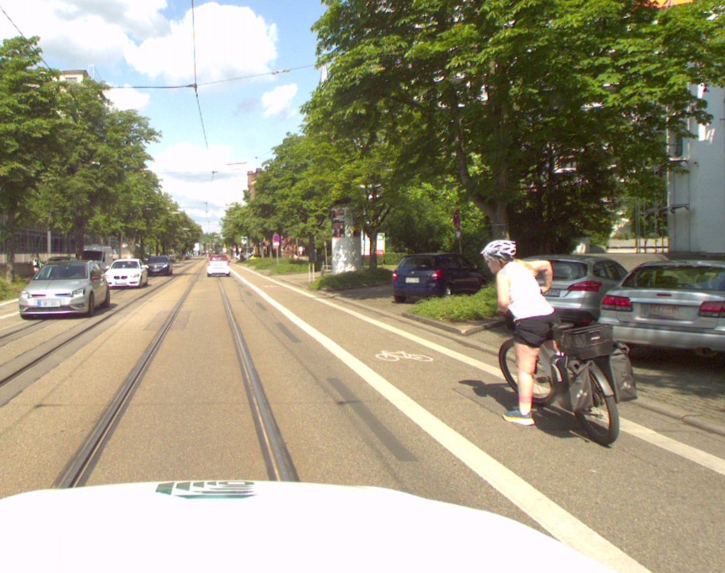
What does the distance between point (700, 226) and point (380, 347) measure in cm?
2469

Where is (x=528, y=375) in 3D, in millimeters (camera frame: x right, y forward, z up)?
(1410, 6176, -788)

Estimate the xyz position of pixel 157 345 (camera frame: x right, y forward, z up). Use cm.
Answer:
(-339, 966, -100)

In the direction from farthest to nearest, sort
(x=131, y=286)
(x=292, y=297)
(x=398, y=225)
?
(x=398, y=225) > (x=131, y=286) > (x=292, y=297)

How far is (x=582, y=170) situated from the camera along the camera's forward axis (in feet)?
70.8

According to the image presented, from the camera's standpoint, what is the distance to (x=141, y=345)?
31.0ft

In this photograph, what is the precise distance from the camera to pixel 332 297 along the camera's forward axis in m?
22.5

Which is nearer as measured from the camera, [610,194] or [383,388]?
[383,388]

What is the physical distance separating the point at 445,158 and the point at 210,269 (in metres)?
23.0

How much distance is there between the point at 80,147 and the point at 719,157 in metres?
31.7

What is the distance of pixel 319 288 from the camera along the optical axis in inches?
1029

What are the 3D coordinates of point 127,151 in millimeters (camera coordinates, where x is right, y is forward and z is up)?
(-14264, 34560, 8202)

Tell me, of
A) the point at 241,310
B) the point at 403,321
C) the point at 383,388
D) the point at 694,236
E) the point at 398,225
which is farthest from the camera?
the point at 398,225

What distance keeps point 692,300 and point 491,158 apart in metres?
7.94

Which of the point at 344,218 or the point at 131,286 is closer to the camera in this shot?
the point at 131,286

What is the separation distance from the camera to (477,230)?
98.9 ft

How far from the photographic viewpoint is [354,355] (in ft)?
30.9

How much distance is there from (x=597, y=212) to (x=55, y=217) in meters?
27.4

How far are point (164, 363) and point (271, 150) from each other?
42610 mm

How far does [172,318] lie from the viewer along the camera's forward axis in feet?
46.2

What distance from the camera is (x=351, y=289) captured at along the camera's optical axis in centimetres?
2606

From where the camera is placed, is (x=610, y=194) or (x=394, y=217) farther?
(x=394, y=217)

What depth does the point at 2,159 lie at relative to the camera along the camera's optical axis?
23.5 meters
